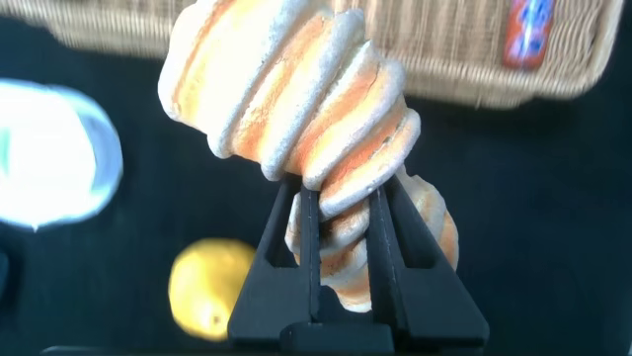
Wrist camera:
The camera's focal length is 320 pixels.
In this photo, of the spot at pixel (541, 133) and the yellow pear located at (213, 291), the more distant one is the spot at pixel (541, 133).
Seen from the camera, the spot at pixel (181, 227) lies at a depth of 10.6 in.
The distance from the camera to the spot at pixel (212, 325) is 7.9 in.
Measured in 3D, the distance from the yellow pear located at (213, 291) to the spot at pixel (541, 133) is 11.5 in.
